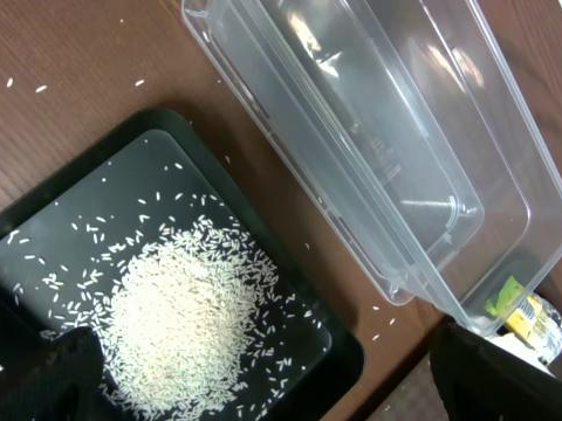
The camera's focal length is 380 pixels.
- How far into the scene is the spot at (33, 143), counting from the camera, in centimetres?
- 25.5 cm
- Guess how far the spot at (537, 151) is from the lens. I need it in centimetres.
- 29.3 cm
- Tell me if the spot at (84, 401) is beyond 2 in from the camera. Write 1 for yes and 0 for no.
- 1
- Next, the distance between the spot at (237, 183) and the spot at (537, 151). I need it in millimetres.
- 230 mm
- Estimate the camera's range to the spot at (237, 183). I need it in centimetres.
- 30.8 cm
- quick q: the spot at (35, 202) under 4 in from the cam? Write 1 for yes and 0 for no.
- 0
